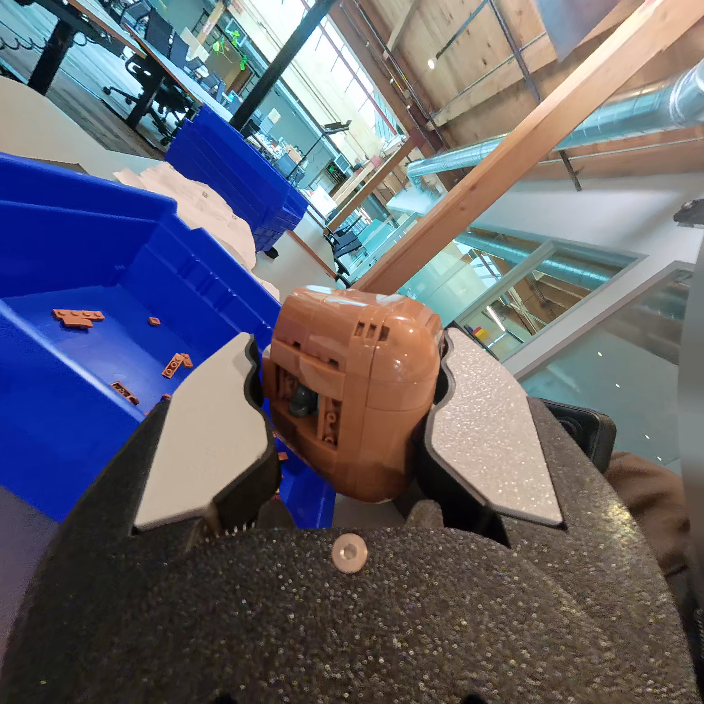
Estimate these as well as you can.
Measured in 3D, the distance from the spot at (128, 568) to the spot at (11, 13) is 496.6 centimeters.
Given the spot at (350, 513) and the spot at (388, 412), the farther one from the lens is the spot at (350, 513).
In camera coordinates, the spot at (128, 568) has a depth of 5.1 centimeters.
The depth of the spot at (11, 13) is 261.6 centimeters.
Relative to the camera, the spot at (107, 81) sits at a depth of 352.5 centimeters.
